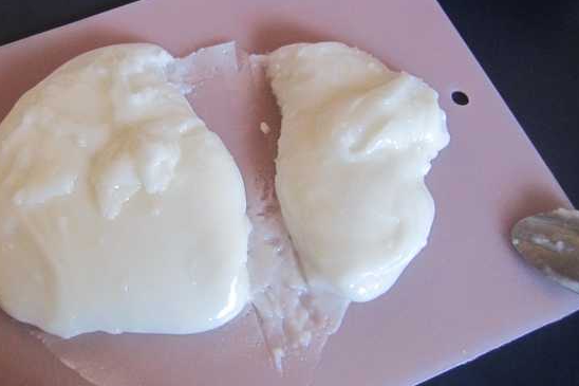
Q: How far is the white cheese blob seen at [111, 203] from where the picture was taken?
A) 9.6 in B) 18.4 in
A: B) 18.4 in
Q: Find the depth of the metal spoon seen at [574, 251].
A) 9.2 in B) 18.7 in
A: B) 18.7 in
